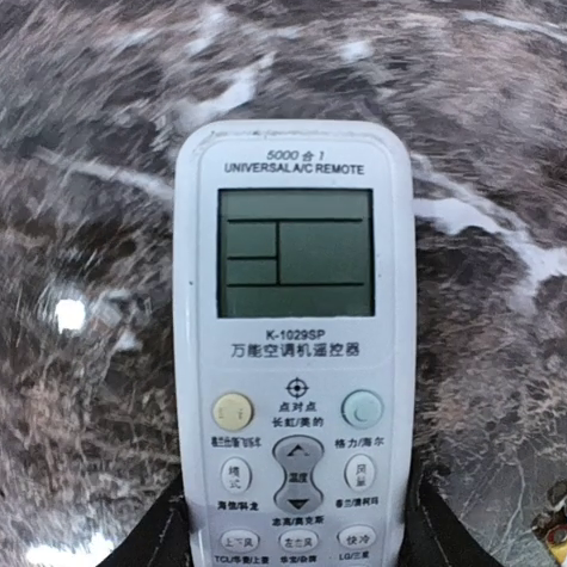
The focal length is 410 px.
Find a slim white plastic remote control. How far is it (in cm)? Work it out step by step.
Position in the image: (296, 279)
Endpoints: (174, 343), (414, 343)
Size in the image = 414 - 174 = 240 px
Real size ≈ 4.6 cm
Distance = focal length * real size / size in the image = 410 * 4.6 / 240 = 7.9 cm
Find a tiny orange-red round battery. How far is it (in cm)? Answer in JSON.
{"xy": [566, 548], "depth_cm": 9.1}
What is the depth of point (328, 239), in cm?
7.5
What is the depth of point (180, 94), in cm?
10.1
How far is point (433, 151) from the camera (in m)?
0.102
